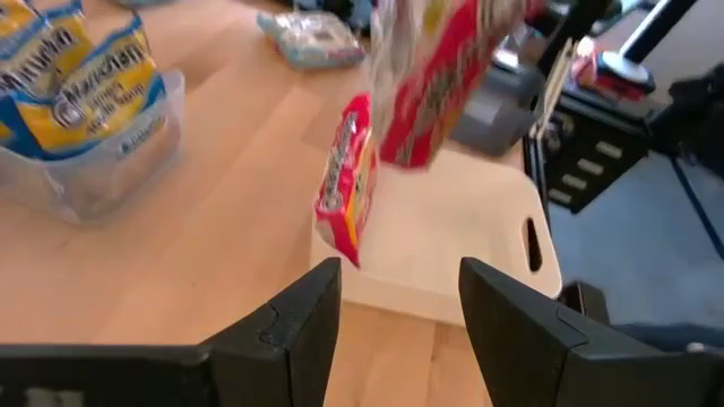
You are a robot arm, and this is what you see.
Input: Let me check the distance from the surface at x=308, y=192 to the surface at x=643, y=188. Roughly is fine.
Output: 99 in
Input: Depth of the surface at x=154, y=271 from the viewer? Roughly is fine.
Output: 11 in
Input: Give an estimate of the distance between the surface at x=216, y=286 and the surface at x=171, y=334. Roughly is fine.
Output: 2 in
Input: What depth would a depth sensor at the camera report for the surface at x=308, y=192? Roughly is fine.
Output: 15 in
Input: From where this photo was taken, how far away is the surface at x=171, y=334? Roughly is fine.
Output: 10 in
